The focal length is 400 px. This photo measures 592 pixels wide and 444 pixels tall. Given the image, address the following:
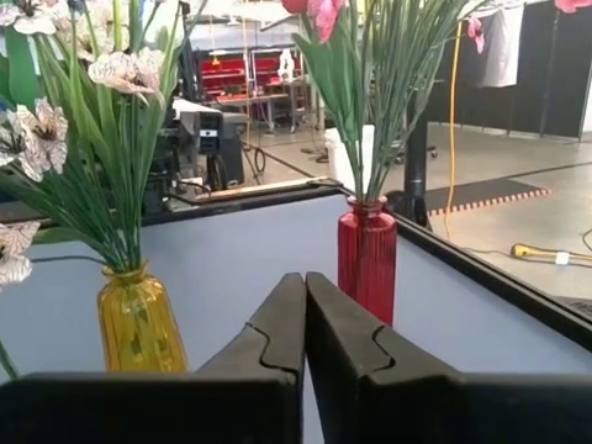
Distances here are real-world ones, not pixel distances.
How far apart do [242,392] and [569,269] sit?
2.849 metres

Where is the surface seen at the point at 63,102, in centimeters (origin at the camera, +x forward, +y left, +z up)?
(21.4, 13.1, 6.7)

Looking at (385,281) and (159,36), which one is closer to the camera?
(159,36)

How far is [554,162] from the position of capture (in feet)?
14.763

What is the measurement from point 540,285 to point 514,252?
39.2cm

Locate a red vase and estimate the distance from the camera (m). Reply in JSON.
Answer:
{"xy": [366, 258], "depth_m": 0.351}

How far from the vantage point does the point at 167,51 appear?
0.818 ft

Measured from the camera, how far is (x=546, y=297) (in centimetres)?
41.3

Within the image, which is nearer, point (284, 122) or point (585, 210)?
point (585, 210)

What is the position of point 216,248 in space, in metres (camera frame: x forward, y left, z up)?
(0.596, 0.121, -0.040)

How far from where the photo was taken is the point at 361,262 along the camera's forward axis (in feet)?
1.162

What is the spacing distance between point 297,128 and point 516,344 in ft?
16.437

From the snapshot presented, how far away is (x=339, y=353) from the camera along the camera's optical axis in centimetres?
7.0

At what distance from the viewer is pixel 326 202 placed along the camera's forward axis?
78.8 cm

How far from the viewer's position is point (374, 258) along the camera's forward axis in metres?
0.350

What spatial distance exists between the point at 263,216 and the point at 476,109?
5.964m

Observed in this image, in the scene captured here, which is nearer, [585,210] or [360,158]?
[360,158]

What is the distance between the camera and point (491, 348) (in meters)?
0.366
